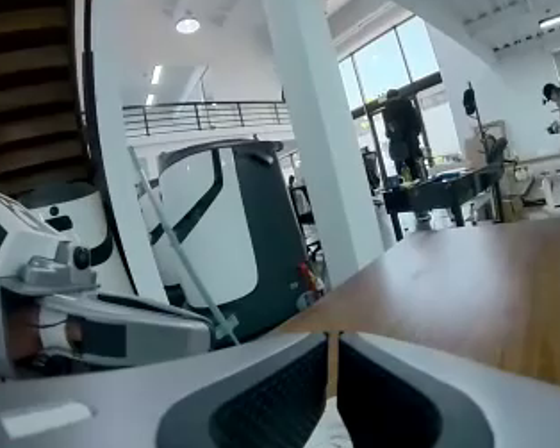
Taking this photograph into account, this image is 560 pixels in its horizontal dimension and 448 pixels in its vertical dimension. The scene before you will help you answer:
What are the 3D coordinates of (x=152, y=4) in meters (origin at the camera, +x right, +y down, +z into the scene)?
(-2.857, -4.407, 4.455)

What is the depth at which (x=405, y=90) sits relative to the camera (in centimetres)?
576.9

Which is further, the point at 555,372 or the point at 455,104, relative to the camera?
the point at 455,104

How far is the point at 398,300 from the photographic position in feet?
1.623

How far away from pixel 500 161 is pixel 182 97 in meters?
7.221

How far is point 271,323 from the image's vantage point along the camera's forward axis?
4.606 feet

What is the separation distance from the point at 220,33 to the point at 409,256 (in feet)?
25.060

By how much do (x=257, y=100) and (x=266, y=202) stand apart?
21.698 ft

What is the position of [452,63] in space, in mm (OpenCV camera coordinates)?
(3615, -3487, 4436)

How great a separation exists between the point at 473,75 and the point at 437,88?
101.2 cm

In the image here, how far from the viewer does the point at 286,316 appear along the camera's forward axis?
1.436m

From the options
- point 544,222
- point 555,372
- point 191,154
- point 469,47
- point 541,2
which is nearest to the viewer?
point 555,372

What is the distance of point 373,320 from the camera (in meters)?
0.458

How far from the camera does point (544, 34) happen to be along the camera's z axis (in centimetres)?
266.1

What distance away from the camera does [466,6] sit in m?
2.317

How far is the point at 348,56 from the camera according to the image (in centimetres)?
686.7

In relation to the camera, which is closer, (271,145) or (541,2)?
(271,145)

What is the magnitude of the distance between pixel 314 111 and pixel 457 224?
0.958m

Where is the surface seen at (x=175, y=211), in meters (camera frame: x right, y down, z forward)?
(-0.527, -0.058, 1.353)

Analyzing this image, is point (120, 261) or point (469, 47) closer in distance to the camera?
point (120, 261)

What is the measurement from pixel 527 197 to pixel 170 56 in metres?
7.805

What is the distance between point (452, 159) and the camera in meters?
5.136

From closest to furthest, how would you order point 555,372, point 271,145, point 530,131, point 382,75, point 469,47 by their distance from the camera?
point 555,372 < point 271,145 < point 469,47 < point 530,131 < point 382,75
